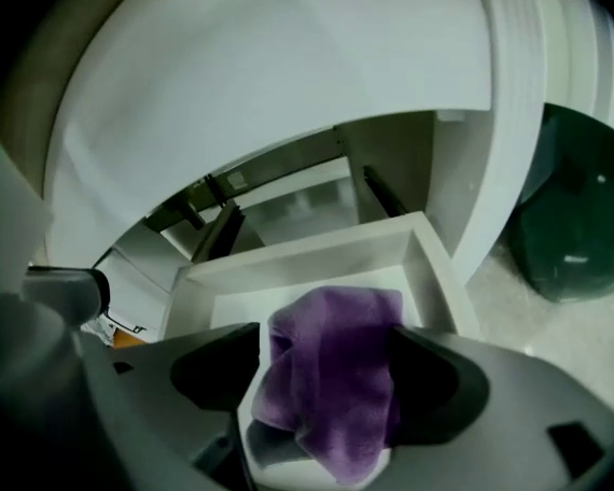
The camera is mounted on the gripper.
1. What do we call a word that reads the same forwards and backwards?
It's called a palindrome, like "level".
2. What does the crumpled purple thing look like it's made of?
It looks like soft, fuzzy fabric, like a microfiber cloth.
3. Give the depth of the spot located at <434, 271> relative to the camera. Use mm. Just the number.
82
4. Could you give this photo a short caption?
Robot gripper reaching into an open white drawer
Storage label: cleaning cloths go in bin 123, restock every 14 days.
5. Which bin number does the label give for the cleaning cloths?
Bin 123
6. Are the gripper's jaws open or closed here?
The jaws are apart, with one on each side of the cloth.
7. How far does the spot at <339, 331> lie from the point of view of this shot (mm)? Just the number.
92
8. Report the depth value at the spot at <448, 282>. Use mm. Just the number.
75
